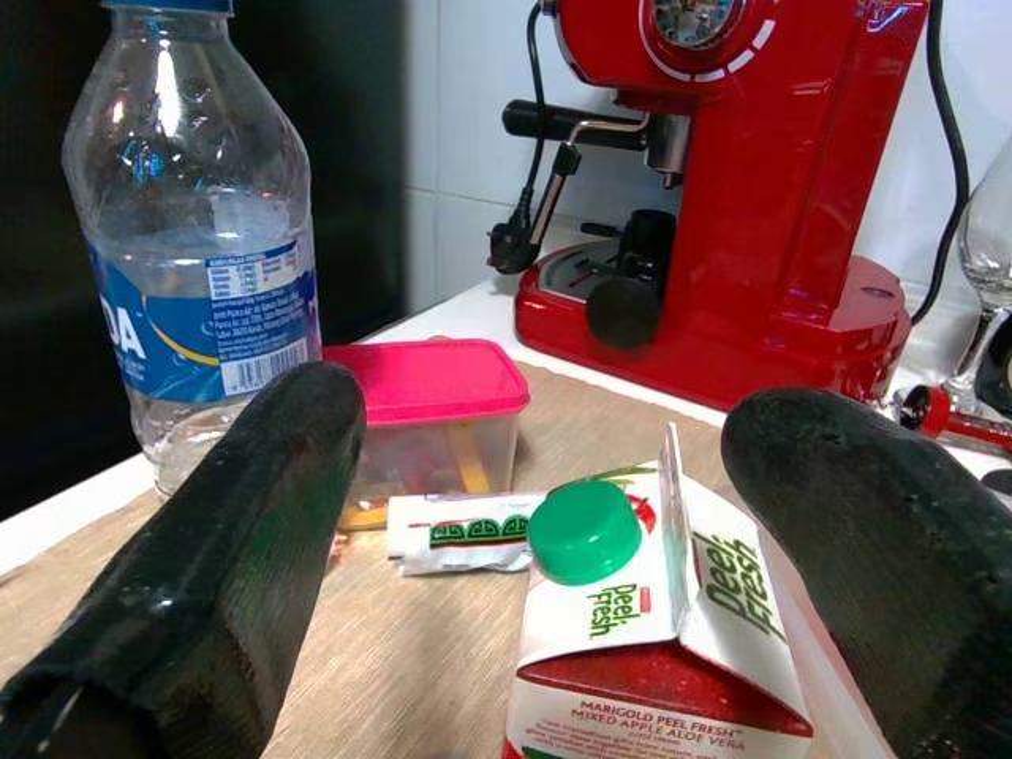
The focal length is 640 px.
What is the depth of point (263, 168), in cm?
17.3
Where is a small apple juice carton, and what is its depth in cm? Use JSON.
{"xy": [666, 666], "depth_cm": 14.1}
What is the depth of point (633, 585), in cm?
15.0
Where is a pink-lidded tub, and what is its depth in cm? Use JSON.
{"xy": [419, 419], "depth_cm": 25.9}
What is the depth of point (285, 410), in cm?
8.0
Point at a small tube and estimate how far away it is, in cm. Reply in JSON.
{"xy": [467, 530], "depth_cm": 24.9}
